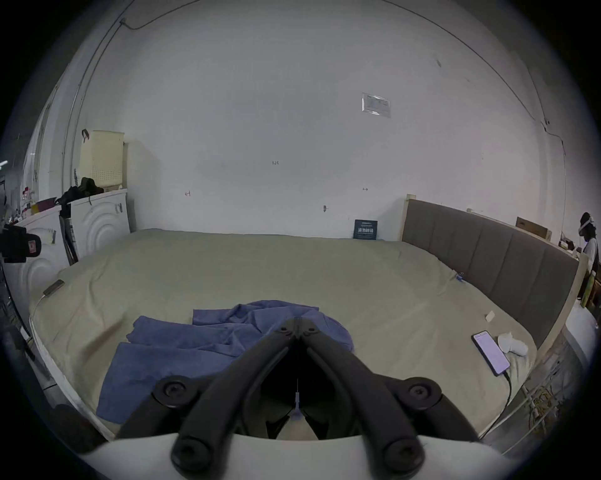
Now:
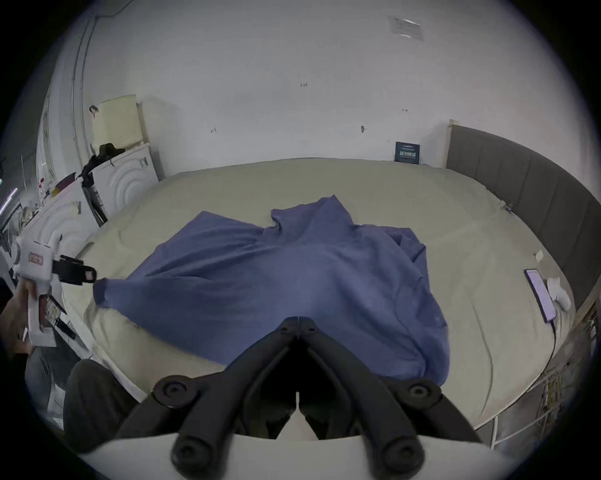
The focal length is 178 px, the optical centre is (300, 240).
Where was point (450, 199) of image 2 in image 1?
[400, 280]
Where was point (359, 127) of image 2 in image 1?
[321, 207]
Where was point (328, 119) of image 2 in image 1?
[293, 198]
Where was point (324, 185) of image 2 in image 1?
[282, 273]
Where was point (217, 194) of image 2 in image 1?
[185, 269]
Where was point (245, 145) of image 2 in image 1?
[215, 214]
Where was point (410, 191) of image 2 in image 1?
[362, 277]
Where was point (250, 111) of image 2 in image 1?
[224, 181]
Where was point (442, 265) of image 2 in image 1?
[380, 353]
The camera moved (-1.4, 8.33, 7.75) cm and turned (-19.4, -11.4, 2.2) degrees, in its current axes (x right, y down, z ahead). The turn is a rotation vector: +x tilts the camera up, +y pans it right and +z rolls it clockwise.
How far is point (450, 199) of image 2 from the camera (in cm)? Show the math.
Same point in image 1: (400, 280)
Lens distortion: too large to triangulate
Depth by eye ≈ 46.2 cm
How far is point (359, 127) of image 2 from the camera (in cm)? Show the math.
Same point in image 1: (321, 207)
Lens distortion: too large to triangulate
Depth by eye ≈ 90.7 cm
